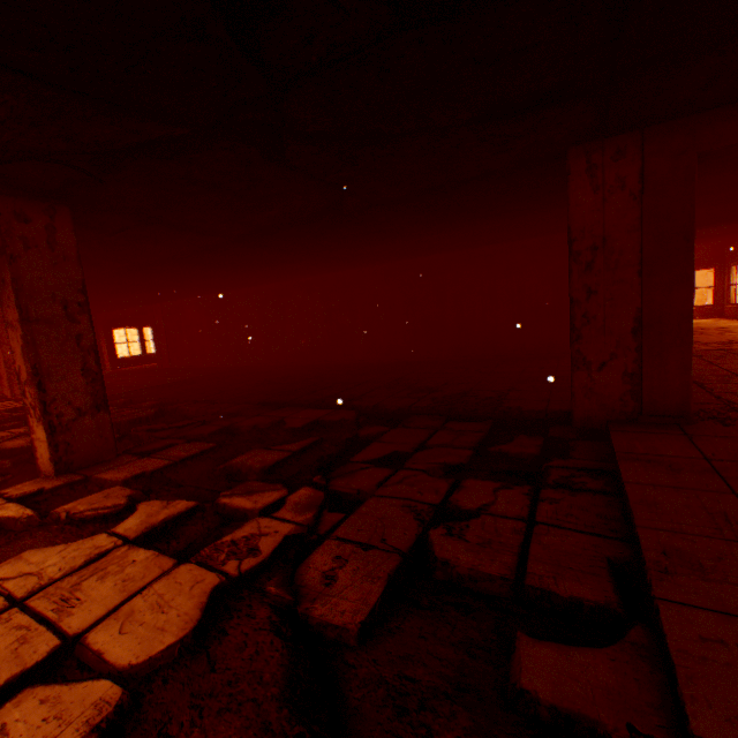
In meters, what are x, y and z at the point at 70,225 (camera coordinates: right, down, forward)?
(-3.10, -1.49, 3.84)

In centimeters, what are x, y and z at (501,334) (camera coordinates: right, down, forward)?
(316, -82, 884)

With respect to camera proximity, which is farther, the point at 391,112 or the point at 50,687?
the point at 391,112

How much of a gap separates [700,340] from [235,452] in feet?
34.2

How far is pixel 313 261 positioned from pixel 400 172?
5021mm

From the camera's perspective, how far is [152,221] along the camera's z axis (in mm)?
4699

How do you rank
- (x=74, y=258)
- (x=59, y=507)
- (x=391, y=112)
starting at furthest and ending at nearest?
(x=74, y=258)
(x=59, y=507)
(x=391, y=112)

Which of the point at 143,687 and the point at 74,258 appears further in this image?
the point at 74,258

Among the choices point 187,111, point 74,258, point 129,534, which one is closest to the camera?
point 187,111

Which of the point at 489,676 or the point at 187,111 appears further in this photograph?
the point at 187,111

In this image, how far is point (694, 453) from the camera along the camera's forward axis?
9.08ft

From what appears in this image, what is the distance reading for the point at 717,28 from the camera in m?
2.06

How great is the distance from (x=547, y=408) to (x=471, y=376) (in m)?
2.57

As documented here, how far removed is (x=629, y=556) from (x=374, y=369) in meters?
7.28

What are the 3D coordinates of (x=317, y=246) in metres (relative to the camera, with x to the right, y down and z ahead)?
(-0.95, -2.28, 6.84)

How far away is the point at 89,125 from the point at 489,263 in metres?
7.96

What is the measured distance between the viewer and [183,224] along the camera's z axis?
4918 mm

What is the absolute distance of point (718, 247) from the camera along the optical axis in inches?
543

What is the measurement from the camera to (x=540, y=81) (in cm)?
238

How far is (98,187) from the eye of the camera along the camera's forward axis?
3520 millimetres

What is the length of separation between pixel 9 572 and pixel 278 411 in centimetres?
369

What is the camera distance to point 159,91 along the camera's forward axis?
2.03 m

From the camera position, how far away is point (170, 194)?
153 inches
